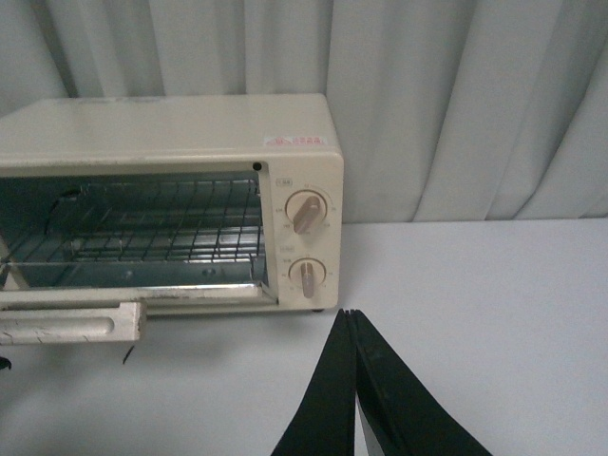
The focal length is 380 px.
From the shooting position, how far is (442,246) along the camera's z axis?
55.4 centimetres

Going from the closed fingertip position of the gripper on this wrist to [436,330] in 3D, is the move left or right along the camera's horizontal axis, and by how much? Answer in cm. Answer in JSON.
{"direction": "right", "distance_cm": 14.0}

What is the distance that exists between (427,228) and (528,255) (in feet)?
0.47

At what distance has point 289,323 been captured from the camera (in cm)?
43.1

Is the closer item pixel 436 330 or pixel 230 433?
pixel 230 433

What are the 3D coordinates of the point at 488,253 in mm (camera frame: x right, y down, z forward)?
(264, 30, 541)

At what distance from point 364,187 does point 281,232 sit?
252mm

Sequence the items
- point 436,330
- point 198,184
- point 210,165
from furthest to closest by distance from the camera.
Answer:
point 198,184
point 436,330
point 210,165

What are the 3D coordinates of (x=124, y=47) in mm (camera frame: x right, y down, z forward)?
(-212, -219, 442)

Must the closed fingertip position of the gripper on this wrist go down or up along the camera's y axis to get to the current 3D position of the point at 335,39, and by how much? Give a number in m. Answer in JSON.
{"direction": "up", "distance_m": 0.244}

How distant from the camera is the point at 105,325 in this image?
249 mm

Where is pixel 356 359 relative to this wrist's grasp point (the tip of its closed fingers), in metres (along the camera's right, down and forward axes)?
(0.003, 0.004, -0.022)

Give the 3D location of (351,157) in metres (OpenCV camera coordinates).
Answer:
(0.065, -0.106, 0.532)

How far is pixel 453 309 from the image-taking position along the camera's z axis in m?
0.45

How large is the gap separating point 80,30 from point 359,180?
0.40 metres

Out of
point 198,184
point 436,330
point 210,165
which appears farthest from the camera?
point 198,184

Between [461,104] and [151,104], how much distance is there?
37.1 centimetres

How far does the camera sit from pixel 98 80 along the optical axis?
47.5 cm

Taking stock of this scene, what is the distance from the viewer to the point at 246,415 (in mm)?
339

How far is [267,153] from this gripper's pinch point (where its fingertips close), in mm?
232

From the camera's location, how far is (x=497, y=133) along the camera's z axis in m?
0.48

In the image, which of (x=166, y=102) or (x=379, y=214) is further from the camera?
(x=379, y=214)

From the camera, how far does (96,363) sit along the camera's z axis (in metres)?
0.38

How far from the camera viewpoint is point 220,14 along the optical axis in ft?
1.38

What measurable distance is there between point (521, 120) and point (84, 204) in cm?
57.1

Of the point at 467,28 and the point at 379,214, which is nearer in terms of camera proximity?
the point at 467,28

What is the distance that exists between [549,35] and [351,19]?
0.22 m
